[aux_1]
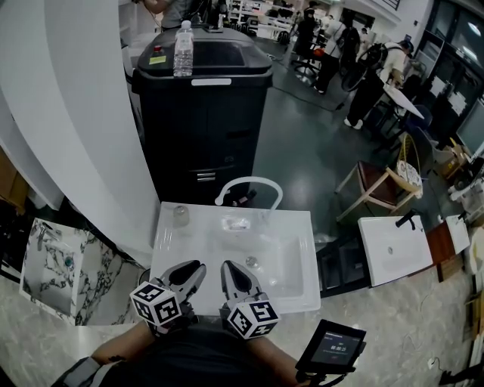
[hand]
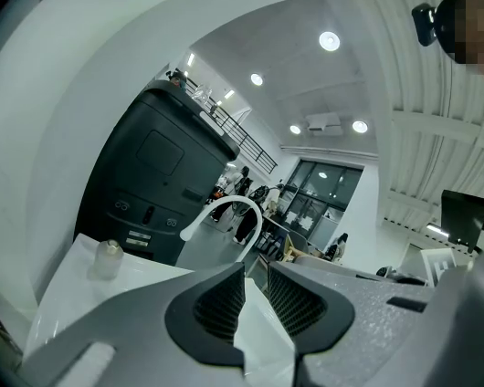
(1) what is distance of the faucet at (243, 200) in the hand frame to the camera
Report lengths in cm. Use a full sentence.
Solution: From the lens, the faucet at (243, 200) in the hand frame is about 37 centimeters away.
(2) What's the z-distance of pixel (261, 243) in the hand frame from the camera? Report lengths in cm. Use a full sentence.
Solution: The depth of pixel (261, 243) in the hand frame is 326 centimeters.
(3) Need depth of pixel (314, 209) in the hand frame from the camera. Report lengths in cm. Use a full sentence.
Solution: By my estimate, pixel (314, 209) in the hand frame is 519 centimeters from the camera.
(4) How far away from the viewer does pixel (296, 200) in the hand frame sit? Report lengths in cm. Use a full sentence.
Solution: Pixel (296, 200) in the hand frame has a depth from the camera of 596 centimeters.
